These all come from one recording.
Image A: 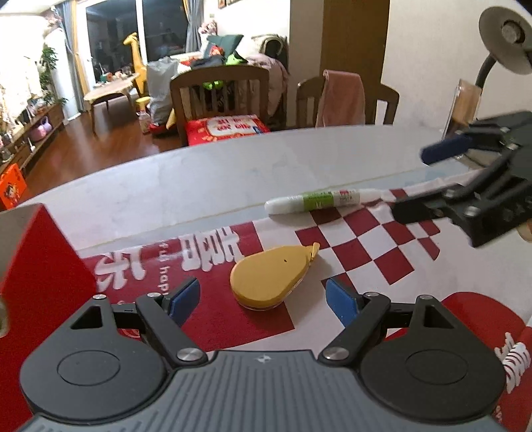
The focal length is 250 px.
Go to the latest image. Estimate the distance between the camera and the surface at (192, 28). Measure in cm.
315.3 cm.
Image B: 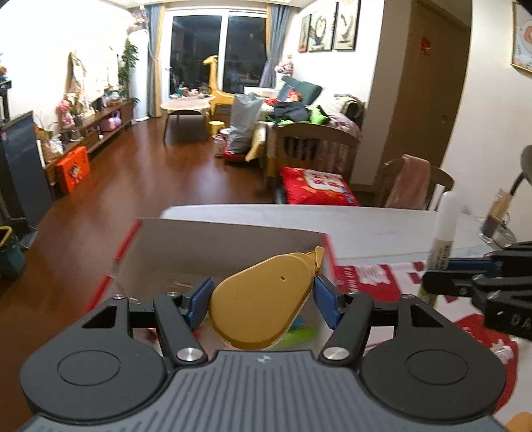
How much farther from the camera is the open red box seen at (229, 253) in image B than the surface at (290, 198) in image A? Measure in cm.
9.2 cm.
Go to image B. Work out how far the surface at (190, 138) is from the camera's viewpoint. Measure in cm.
310.3 cm.
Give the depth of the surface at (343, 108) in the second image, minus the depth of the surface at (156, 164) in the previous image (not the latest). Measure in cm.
149.0 cm.
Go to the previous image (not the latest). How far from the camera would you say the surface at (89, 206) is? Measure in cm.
29.5 cm.
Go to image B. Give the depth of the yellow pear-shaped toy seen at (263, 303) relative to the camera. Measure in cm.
12.7 cm.
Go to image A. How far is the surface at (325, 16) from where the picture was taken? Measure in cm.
140.9 cm.
